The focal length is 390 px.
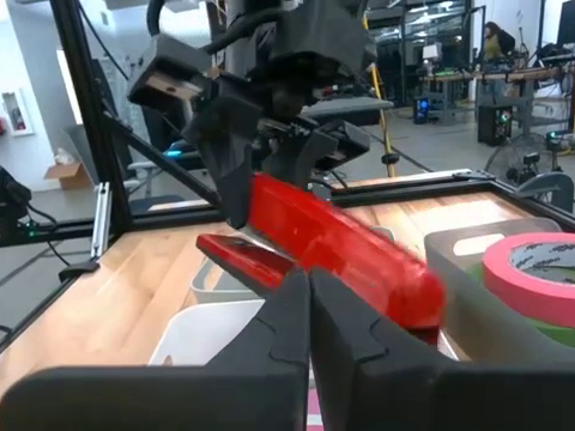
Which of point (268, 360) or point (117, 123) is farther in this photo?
point (117, 123)

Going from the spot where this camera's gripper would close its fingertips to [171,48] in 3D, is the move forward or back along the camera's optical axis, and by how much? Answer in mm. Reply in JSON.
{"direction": "forward", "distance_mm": 105}

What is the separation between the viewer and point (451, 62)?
199.21 inches

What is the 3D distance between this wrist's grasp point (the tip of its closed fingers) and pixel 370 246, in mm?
63

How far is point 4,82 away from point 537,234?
17.803 ft

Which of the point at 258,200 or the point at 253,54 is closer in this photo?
the point at 258,200

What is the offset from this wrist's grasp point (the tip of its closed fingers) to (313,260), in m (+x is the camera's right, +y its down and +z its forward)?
(0.006, 0.003, 0.085)

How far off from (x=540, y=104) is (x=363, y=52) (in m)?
5.27

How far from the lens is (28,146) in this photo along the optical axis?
451.4 cm

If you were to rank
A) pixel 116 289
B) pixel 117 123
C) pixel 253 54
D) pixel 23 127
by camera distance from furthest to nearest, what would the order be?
pixel 23 127 > pixel 117 123 > pixel 116 289 > pixel 253 54

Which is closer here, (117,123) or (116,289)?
(116,289)

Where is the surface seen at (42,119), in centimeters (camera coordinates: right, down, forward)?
(-290.9, -114.4, 447.2)

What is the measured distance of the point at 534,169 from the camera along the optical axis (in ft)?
7.93

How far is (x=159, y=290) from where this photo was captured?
0.53m

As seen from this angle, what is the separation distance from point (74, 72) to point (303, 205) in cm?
65.4

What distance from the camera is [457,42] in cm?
497.0

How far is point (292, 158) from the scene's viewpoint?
0.28m

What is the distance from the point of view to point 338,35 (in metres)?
0.24

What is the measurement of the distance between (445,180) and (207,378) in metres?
0.83

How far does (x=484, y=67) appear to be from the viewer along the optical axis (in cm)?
467.2

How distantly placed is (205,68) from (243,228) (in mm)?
99

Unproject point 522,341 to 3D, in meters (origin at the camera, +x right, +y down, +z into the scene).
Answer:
(0.157, 0.085, 0.263)

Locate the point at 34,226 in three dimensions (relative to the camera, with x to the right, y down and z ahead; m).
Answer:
(-0.538, 0.024, 0.798)

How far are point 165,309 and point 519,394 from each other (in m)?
0.48

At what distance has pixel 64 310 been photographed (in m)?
0.50

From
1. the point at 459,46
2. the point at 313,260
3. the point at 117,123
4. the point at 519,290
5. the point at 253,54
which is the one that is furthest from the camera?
the point at 459,46

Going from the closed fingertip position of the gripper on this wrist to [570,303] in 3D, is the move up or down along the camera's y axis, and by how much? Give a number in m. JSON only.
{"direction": "down", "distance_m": 0.043}
